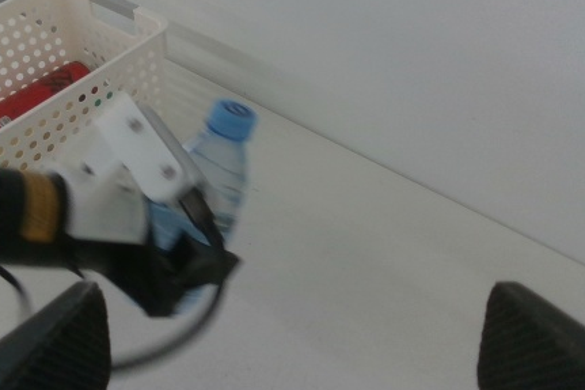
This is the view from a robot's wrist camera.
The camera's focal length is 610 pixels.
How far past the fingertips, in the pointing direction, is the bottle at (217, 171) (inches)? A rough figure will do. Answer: 11 in.
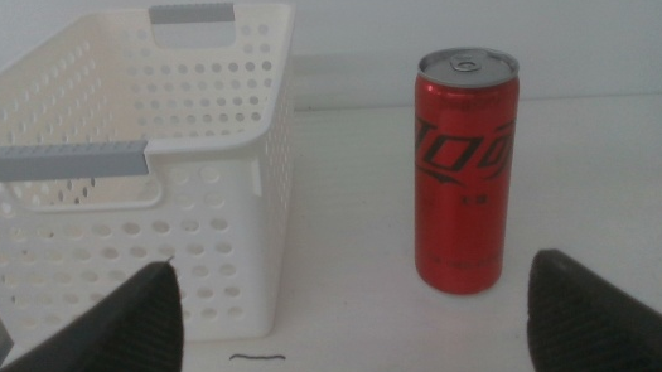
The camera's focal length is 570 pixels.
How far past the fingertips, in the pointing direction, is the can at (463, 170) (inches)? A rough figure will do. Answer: 7 in.
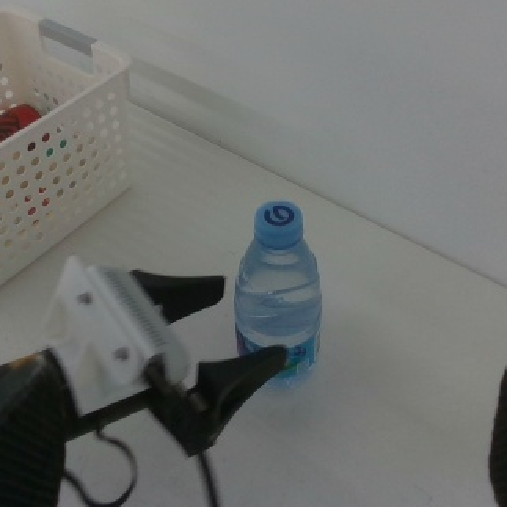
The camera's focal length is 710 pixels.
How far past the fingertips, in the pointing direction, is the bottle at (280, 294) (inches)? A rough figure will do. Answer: 13 in.
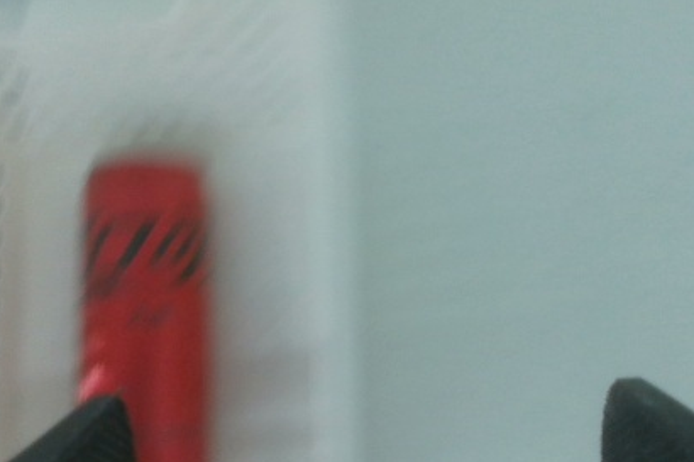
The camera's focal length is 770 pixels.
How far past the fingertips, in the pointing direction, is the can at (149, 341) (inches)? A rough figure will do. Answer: 6 in.
